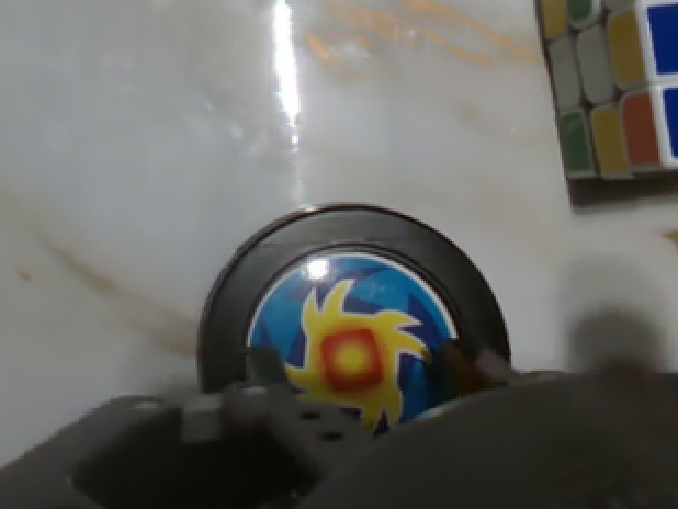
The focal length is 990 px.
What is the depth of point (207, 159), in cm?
26.7
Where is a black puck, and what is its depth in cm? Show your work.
Position in the image: (352, 290)
Edges: (218, 282), (508, 351)
Apparent size = √((508 - 218)² + (351 - 282)²) = 298 px
True size ≈ 7.0 cm
Distance = focal length × true size / apparent size = 990 × 7.0 / 298 = 23.3 cm
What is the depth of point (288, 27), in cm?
26.9
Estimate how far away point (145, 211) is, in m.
0.267
